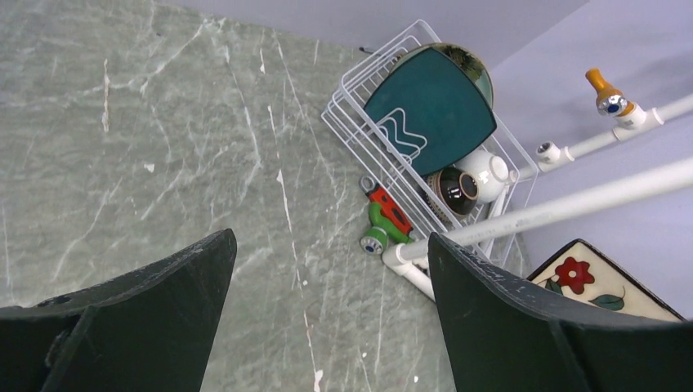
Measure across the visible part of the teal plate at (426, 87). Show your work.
Real size: about 18.2 cm
Opposite edges: (396, 69), (466, 153)
Apparent size = sqrt((466 - 396)^2 + (153 - 69)^2) = 109 px
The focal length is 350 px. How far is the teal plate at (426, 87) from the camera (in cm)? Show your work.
Distance = focal length * real size / apparent size = 350 * 18.2 / 109 = 58.4 cm
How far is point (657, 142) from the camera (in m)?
0.651
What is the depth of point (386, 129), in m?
0.573
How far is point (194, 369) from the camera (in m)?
0.110
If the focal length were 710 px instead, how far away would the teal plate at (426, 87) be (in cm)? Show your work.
Distance = focal length * real size / apparent size = 710 * 18.2 / 109 = 118.6 cm
